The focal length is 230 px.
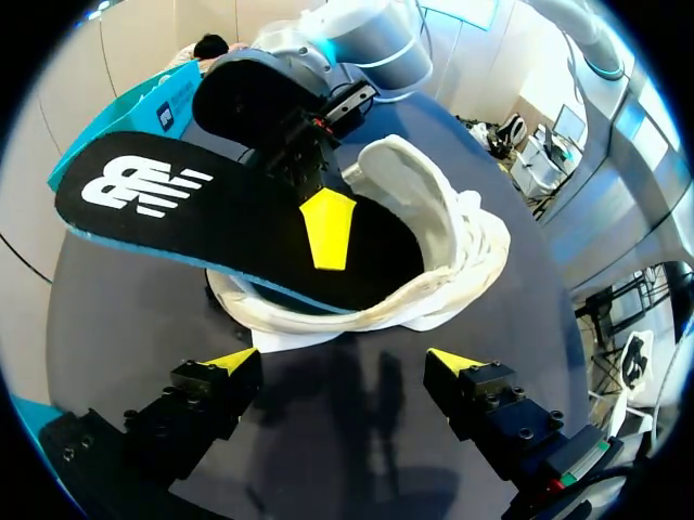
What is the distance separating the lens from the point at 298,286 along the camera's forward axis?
101mm

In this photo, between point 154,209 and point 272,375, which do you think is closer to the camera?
point 154,209

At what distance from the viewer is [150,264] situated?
0.208 metres

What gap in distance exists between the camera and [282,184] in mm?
115

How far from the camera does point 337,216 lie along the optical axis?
0.379ft

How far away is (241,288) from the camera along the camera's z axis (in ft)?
0.372

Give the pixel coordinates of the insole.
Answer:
(142, 189)

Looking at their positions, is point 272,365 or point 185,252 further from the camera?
point 272,365

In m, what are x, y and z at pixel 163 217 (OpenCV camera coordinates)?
(-0.066, -0.017, 0.062)

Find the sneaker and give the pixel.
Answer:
(457, 238)

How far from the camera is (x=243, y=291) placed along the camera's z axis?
0.114 metres

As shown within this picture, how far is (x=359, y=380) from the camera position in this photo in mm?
183

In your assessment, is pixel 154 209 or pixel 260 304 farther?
pixel 260 304

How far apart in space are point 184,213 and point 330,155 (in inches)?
3.47

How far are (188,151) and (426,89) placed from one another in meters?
2.385

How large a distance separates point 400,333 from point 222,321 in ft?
0.558

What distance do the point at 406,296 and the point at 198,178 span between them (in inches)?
4.70

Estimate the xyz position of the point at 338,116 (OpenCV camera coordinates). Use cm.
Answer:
(-0.4, -9.7, 12.7)

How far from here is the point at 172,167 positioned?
0.227ft
